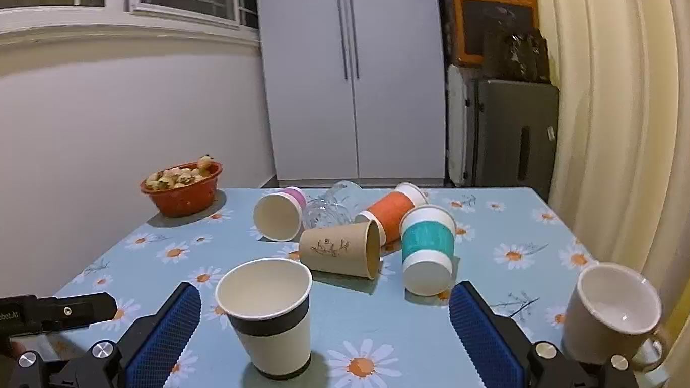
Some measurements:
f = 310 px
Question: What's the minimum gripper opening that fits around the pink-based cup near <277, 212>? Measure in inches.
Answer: 2.9 inches

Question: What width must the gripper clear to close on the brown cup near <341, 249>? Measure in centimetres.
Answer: 5.6 centimetres

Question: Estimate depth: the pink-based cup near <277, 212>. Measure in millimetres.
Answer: 460 millimetres

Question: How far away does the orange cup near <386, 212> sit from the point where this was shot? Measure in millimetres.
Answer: 410 millimetres

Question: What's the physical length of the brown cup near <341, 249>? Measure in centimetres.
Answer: 10.1 centimetres

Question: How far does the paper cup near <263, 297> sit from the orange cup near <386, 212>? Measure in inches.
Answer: 8.7 inches

